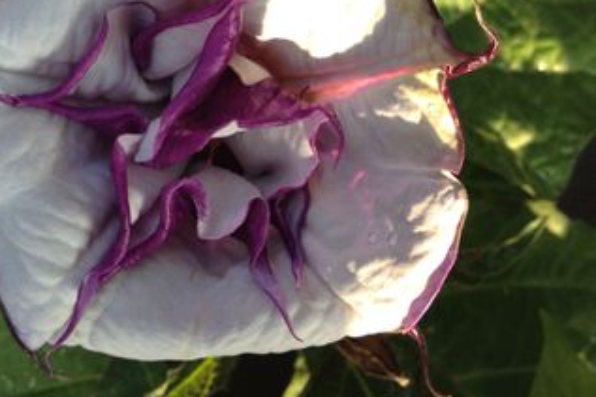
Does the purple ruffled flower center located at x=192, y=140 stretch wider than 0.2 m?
No

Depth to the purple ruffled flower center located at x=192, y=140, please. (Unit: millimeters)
Somewhere near 346 mm.

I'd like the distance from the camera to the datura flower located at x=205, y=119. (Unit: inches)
Around 13.9 in.

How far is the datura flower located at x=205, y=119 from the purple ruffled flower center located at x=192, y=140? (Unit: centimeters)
Roughly 0.9 cm.

